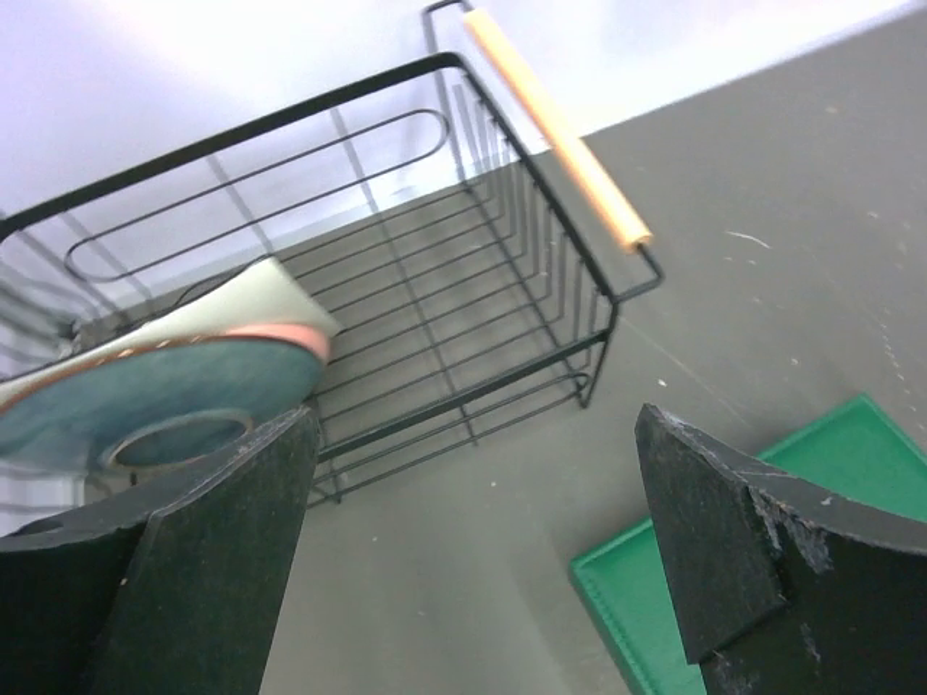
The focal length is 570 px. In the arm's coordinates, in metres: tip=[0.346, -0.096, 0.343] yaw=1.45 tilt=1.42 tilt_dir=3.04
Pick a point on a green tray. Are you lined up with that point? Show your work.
Green tray: at (855, 452)
Where the gripper would land if lowered straight down: (534, 595)
Gap right in the picture: about 0.214 m
Gap up in the picture: about 0.069 m
Picture right, in the arm's axes = (cos(yaw), sin(yaw)) = (cos(1.45), sin(1.45)) = (0.121, 0.993)
Picture up, in the arm's axes = (-sin(yaw), cos(yaw)) = (-0.993, 0.121)
Move = gap right * picture right + gap up * picture up = 0.214 * (0.121, 0.993) + 0.069 * (-0.993, 0.121) = (-0.043, 0.221) m
New position = tip + move = (0.346, -0.096) + (-0.043, 0.221) = (0.303, 0.125) m
Distance to move = sqrt((-0.043)^2 + 0.221^2) = 0.225 m
Lined up (within 0.02 m)? 0.225 >= 0.02, so no
